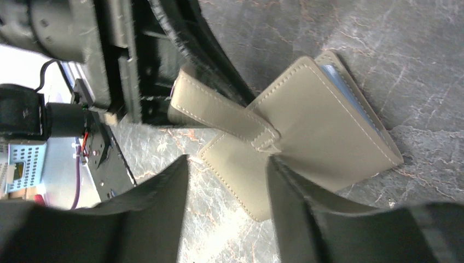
[request] Gripper needs to go left or right to reach the card holder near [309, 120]?
[reply] right
[request] depth from camera for the card holder
(in centimeters) Round it.
[reply] 13
